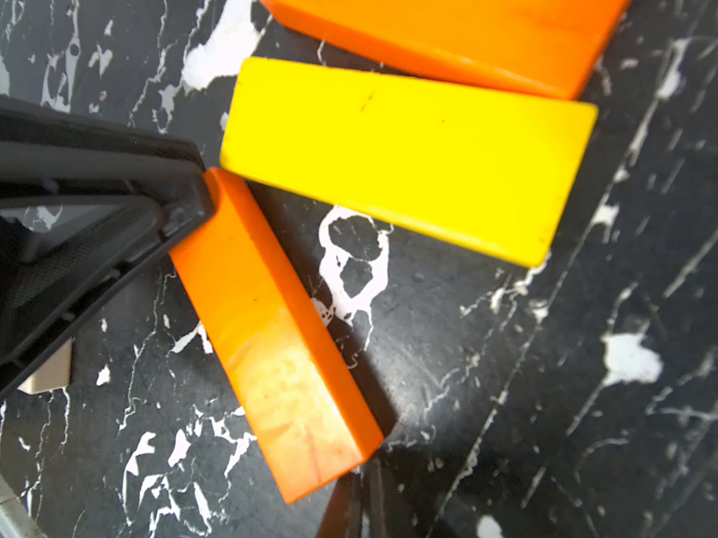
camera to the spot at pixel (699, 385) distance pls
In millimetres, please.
67
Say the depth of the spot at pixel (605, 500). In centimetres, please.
7.2
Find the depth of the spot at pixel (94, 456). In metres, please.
0.144
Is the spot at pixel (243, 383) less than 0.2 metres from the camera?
yes
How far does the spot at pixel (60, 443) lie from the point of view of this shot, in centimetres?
15.4
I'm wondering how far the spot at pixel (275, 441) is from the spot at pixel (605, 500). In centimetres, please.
7.9
